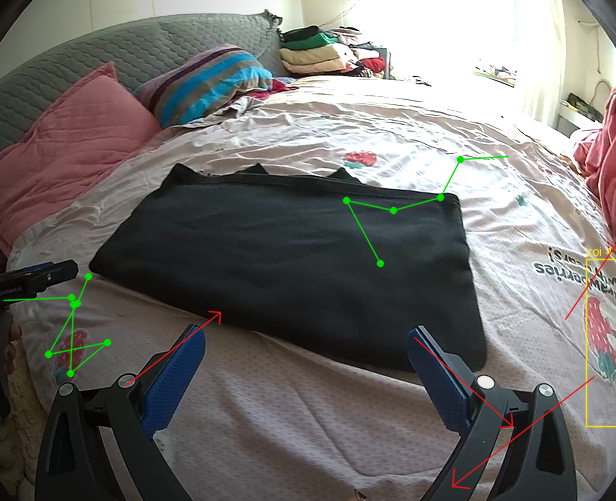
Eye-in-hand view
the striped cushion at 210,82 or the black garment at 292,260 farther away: The striped cushion
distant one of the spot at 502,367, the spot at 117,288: The spot at 117,288
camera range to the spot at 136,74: 64.1 cm
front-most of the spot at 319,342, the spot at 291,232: The spot at 319,342
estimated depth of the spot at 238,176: 35.0 cm
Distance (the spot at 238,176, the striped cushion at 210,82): 64.8 cm
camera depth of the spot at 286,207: 29.1 cm
